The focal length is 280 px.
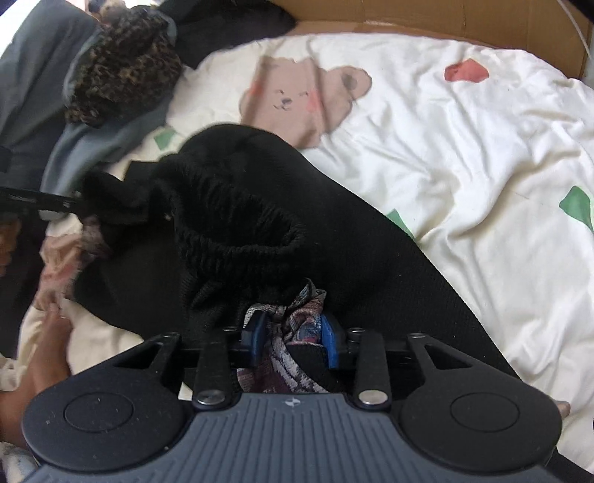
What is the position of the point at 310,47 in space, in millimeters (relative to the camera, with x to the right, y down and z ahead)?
(22, -301, 327)

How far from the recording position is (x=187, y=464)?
0.119ft

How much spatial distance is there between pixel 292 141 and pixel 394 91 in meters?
0.127

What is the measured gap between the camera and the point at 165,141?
321mm

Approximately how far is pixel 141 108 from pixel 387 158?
0.403 m

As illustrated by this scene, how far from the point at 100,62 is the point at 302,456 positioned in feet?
1.742

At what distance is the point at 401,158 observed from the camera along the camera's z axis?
0.209 metres

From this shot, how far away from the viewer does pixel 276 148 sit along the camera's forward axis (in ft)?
0.595

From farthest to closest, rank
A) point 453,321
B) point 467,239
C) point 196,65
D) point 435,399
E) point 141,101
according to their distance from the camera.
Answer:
point 196,65 > point 141,101 > point 467,239 > point 453,321 > point 435,399

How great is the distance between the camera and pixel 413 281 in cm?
14.0

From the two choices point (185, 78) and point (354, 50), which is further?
point (185, 78)

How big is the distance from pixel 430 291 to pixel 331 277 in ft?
0.181

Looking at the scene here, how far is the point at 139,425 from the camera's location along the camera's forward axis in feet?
0.142

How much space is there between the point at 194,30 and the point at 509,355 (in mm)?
702

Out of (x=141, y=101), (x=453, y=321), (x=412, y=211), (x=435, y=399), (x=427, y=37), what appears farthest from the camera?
(x=141, y=101)

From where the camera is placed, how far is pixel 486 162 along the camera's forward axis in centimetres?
18.1

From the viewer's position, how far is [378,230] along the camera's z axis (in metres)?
0.156

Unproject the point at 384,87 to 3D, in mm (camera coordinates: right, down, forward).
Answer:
(97, -179, 252)

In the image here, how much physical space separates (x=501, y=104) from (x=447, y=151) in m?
0.115

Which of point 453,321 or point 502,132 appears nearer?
point 453,321

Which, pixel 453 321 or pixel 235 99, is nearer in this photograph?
pixel 453 321

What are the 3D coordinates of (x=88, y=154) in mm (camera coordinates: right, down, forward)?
(-324, -152, 324)

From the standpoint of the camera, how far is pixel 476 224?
164mm
